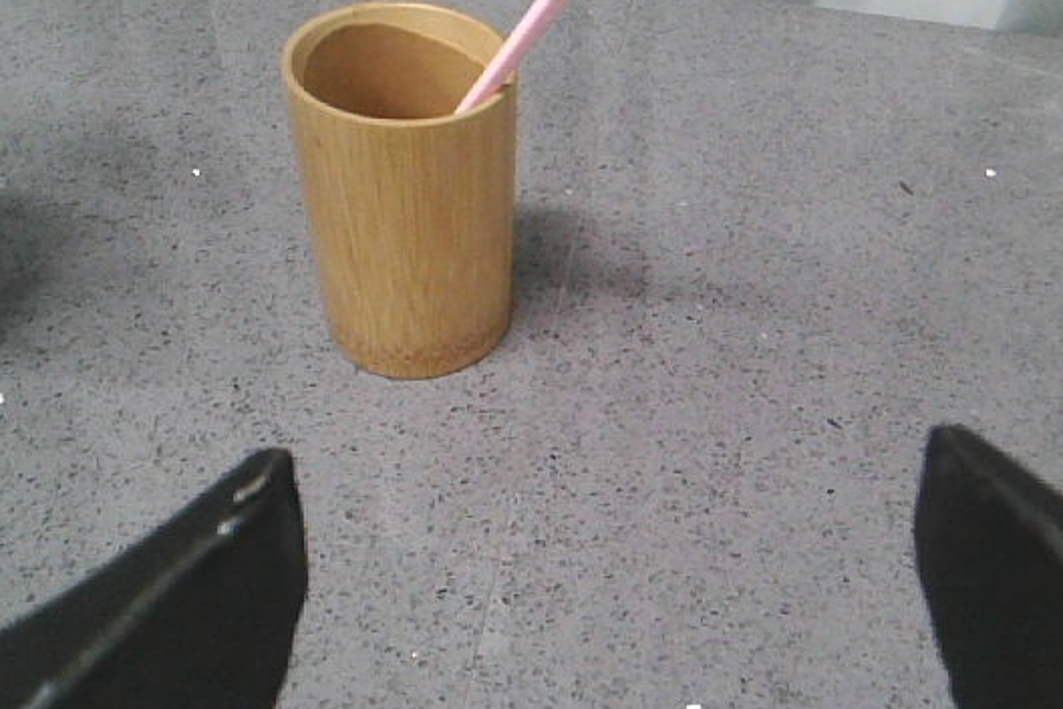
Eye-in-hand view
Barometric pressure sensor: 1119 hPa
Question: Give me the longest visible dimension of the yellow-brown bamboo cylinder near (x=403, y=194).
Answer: 14.6 cm

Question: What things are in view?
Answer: A bamboo cup, a thin pink stick and two dark gripper fingers are in view over a speckled grey surface.

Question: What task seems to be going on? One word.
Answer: Grasping

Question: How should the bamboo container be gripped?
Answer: Grip it gently around its sides and keep it upright so that it doesn't tip over.

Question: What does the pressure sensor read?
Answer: The pressure sensor reads 1119 hPa.

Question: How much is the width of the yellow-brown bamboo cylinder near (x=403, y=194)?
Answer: 7.5 cm

